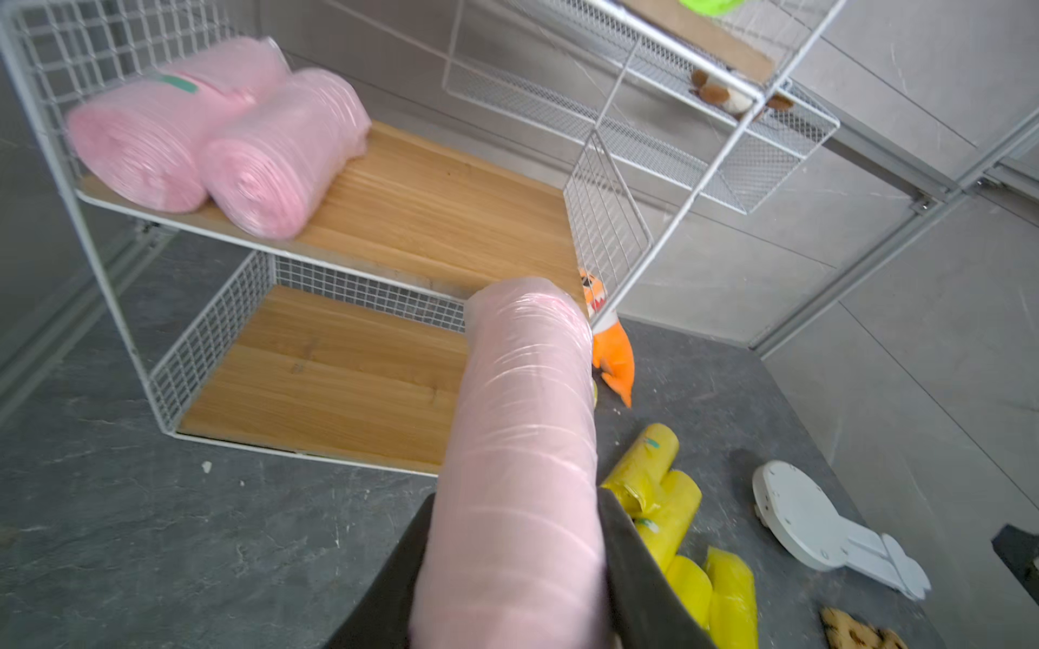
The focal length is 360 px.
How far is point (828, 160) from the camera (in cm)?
59.4
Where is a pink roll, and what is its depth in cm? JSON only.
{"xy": [276, 156], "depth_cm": 18.1}
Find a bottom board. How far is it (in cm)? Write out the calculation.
Position in the image: (337, 379)
Opposite edges: (308, 453), (343, 303)
Apparent size = √((343 − 308)² + (453 − 303)²) = 154 px
Physical size ≈ 18.6 cm
Depth = focal length × physical size ÷ apparent size = 360 × 18.6 ÷ 154 = 43.5 cm
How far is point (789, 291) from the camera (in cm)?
79.1
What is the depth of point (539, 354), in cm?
10.6
